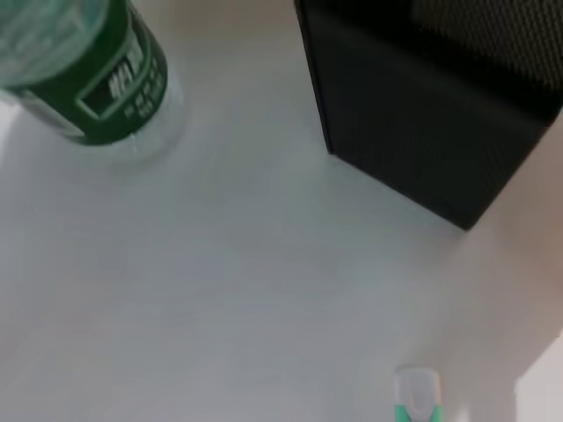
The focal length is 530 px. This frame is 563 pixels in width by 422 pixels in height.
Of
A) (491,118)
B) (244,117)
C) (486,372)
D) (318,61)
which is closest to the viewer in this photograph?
(491,118)

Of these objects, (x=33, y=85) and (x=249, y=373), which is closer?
(x=33, y=85)

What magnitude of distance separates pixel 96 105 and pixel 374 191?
0.392ft

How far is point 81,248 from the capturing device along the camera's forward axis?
0.825 feet

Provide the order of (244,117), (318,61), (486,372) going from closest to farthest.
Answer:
(318,61) < (486,372) < (244,117)

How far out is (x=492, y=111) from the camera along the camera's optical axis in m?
0.127

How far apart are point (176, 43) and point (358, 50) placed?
0.156 meters

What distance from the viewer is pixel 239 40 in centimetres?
26.5

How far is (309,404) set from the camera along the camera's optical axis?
0.219 meters

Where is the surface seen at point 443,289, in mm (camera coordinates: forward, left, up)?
(222, -65, -32)

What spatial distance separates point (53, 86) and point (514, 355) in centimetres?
19.8

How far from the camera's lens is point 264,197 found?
24.4 centimetres

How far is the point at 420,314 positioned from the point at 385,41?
0.417ft

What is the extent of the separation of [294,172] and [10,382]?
0.158 meters

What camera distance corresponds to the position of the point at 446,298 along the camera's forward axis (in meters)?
0.221

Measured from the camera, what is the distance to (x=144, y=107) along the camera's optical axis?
0.219m

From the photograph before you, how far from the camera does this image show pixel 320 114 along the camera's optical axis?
20.4 centimetres

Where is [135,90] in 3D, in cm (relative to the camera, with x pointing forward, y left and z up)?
(20.9, 5.9, 4.8)

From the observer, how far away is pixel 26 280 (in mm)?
252

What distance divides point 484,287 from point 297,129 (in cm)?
10.7

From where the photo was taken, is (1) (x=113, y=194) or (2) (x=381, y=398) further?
(1) (x=113, y=194)

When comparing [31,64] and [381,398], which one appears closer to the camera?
[31,64]

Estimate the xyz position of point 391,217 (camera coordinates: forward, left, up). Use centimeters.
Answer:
(23.2, -4.5, -0.2)
